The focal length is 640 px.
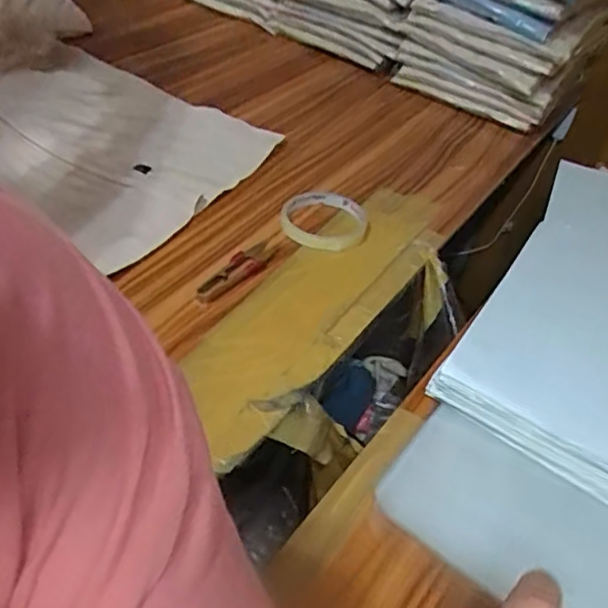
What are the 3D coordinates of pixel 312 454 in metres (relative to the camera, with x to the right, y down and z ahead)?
(0.006, 0.110, 0.466)

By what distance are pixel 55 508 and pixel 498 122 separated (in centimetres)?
83.3

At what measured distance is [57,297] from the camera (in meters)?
0.186

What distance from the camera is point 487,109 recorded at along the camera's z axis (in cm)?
88.0

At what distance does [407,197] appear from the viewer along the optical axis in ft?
2.252

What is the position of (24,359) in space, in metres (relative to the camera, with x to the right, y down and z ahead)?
(-0.075, 0.015, 0.171)

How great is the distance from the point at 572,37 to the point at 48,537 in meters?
0.835

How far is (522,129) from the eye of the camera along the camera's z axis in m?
0.864

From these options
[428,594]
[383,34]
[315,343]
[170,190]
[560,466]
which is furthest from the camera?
[383,34]

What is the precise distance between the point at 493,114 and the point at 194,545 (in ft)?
2.663

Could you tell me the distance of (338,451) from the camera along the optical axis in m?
0.512

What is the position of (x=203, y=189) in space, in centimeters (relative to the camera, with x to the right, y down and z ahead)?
(-10.5, -11.8, 66.3)

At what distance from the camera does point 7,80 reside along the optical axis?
2.545 feet

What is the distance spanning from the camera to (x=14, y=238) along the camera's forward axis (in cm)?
18.5

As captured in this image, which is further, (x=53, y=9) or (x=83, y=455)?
(x=53, y=9)

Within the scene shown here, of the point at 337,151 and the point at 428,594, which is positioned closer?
the point at 428,594

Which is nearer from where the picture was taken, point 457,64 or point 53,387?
point 53,387

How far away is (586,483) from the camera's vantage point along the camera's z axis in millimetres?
449

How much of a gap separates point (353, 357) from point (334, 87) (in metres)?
0.465

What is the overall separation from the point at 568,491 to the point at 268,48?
860 mm

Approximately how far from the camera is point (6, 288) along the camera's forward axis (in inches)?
6.84

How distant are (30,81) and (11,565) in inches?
29.24

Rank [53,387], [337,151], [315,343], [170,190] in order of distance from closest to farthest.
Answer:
[53,387], [315,343], [170,190], [337,151]
